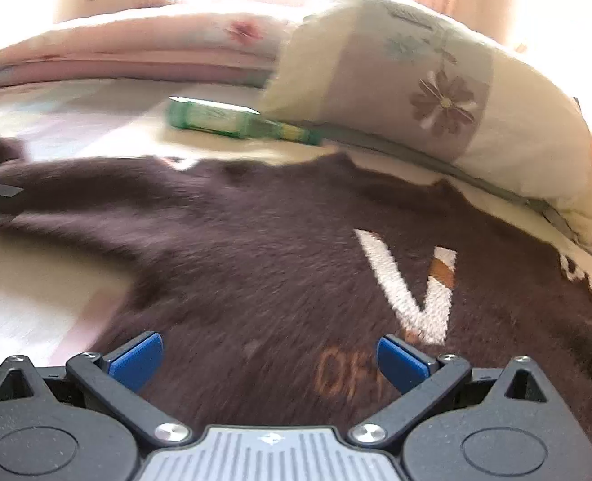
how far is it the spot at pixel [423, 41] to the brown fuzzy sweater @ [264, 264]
44.5 cm

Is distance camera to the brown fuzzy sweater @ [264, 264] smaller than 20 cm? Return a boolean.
False

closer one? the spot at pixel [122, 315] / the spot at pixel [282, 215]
The spot at pixel [122, 315]

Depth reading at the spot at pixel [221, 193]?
32.1 cm

